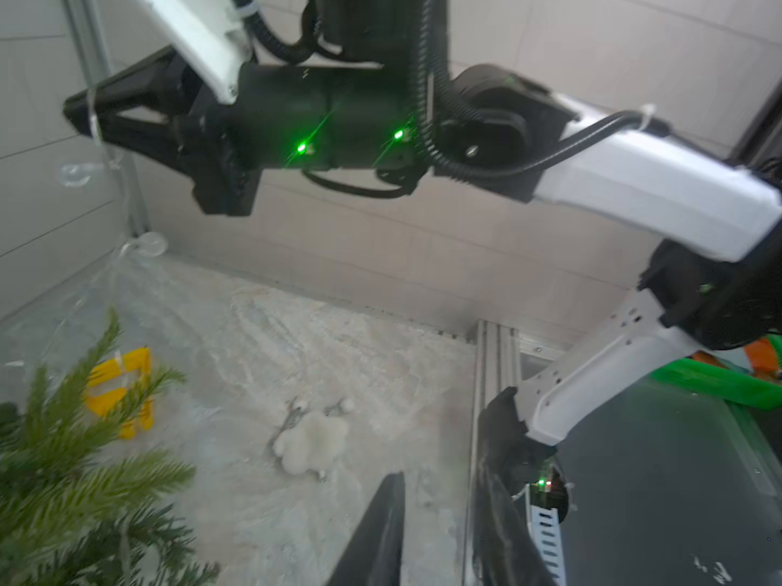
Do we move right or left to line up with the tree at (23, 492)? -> Left, that's it.
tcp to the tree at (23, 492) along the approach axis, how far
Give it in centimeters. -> Looks like 4.8 cm.
